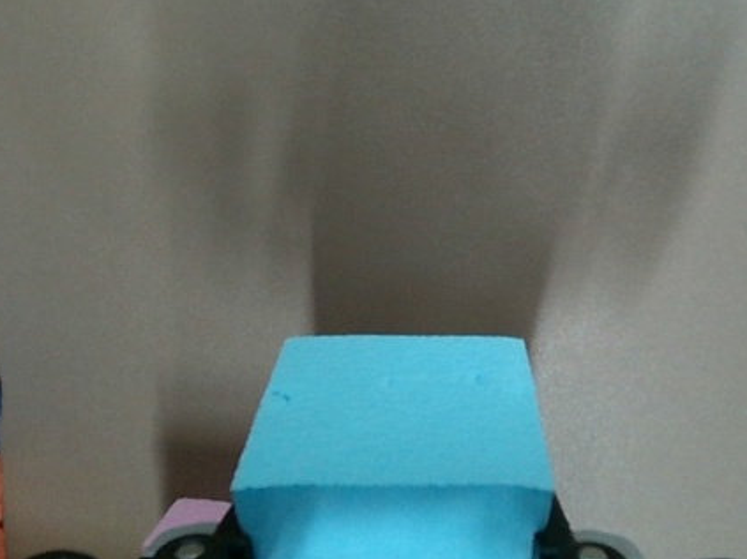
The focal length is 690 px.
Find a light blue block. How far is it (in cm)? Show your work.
Position in the image: (392, 480)
Edge pixels: (235, 505), (550, 505)
Size in the image = 550 - 235 = 315 px
Physical size: about 5.6 cm
Distance from the camera = focal length * physical size / size in the image = 690 * 5.6 / 315 = 12.3 cm
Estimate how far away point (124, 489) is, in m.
0.221
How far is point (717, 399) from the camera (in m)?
0.196
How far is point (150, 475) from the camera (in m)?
0.219
